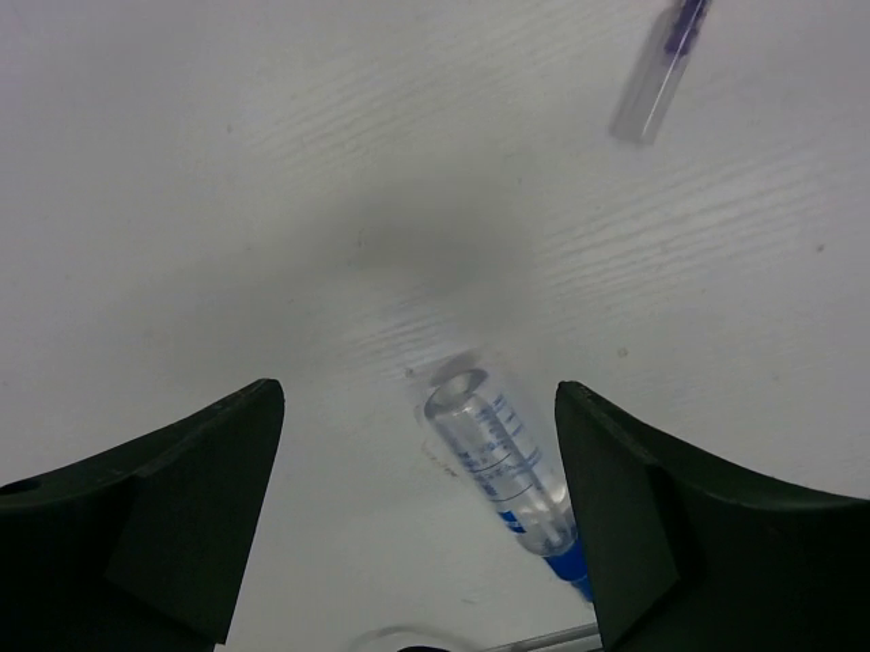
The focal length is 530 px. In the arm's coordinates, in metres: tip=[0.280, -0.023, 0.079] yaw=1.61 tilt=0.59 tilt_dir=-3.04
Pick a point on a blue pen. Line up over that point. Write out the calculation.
Blue pen: at (650, 88)
Where the gripper would land: (434, 315)
Gap right in the image ≈ 0.079 m
Gap up in the image ≈ 0.087 m
Image right, in the arm's axes = (cos(yaw), sin(yaw)) = (cos(1.61), sin(1.61)) = (-0.039, 0.999)
Image up, in the arm's axes = (-sin(yaw), cos(yaw)) = (-0.999, -0.039)
Move = gap right · image right + gap up · image up = 0.079 · (-0.039, 0.999) + 0.087 · (-0.999, -0.039) = (-0.090, 0.076) m
Target = tip + move = (0.280, -0.023) + (-0.090, 0.076) = (0.190, 0.053) m
Length of the move = √((-0.090)² + 0.076²) = 0.118 m
Lined up before the move (within 0.02 m)? 0.118 ≥ 0.02, so no
